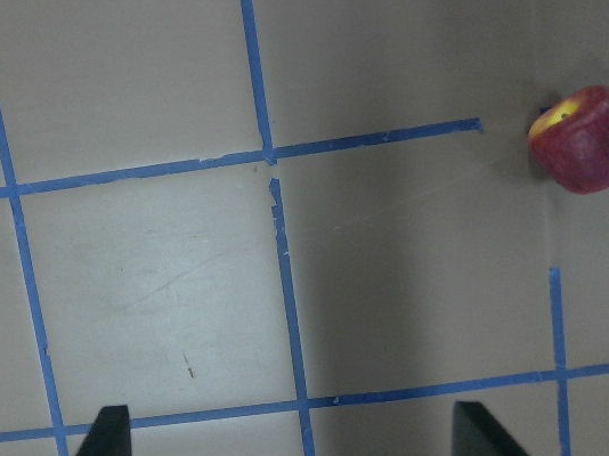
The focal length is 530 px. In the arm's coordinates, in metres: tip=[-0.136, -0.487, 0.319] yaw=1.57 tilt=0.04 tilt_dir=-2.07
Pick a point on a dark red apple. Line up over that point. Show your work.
Dark red apple: pixel (569, 137)
Spot straight below the gripper: (276, 255)
Error right in the image: about 0.222 m
Error up in the image: about 0.098 m
Image right, in the arm's axes = (cos(yaw), sin(yaw)) = (cos(1.57), sin(1.57)) = (0.001, 1.000)
Image up, in the arm's axes = (-sin(yaw), cos(yaw)) = (-1.000, 0.001)
Move = error right * image right + error up * image up = 0.222 * (0.001, 1.000) + 0.098 * (-1.000, 0.001) = (-0.098, 0.222) m
Target = tip + move = (-0.136, -0.487) + (-0.098, 0.222) = (-0.234, -0.265) m
Length of the move = sqrt((-0.098)^2 + 0.222^2) = 0.243 m
Already lined up (within 0.02 m)? 0.243 >= 0.02, so no
